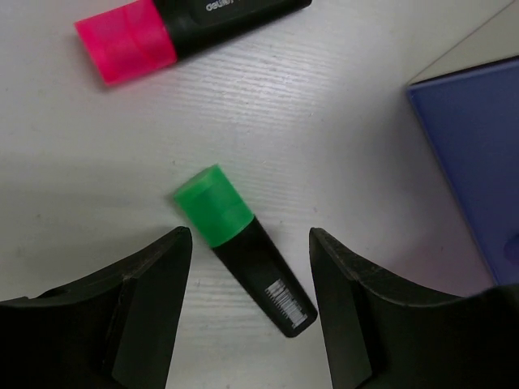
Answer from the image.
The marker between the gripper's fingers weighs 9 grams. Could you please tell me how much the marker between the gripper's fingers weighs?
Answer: It weighs 9 grams.
How far is the fingertip position from the green-capped highlighter located at (x=247, y=255)?
Answer: 1.6cm
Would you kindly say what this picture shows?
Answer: The picture shows a gripper's dark fingers on either side of a black and green highlighter-like object on a pale surface, with a similar pink-ended one and a dark blue object nearby.
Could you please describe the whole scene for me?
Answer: A black highlighter-like object with a green end lies on a pale surface, between the two dark fingers of a gripper. Another black one with a bright pink end is partly in view at the top left. A dark blue object with a pale upper face sits at the right edge.
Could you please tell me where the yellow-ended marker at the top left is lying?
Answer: The marker at the top left actually has a bright pink end, not a yellow one, and it is lying on the pale surface.
